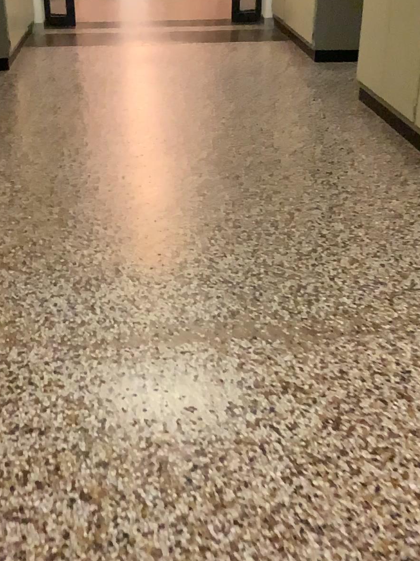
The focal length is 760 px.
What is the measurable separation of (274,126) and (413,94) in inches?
34.3

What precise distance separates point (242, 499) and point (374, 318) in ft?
3.36

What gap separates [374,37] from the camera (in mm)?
4796

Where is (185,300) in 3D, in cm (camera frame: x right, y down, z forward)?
(-9, 7, 282)

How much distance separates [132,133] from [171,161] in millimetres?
562

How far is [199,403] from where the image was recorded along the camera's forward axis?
89.1 inches

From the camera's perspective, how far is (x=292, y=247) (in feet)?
10.6

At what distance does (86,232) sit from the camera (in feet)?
11.0

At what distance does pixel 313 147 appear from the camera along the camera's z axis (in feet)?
14.5

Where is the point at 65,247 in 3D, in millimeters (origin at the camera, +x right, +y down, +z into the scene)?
(-623, -144, 3226)

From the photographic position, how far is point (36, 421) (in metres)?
2.16

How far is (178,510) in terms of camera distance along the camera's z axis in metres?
1.87

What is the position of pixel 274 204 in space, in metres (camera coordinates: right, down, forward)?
(0.31, -0.37, 3.66)

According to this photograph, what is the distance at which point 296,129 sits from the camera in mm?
4716

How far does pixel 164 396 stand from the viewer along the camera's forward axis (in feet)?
7.52

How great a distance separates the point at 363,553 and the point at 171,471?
20.6 inches

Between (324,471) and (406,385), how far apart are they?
0.49 metres
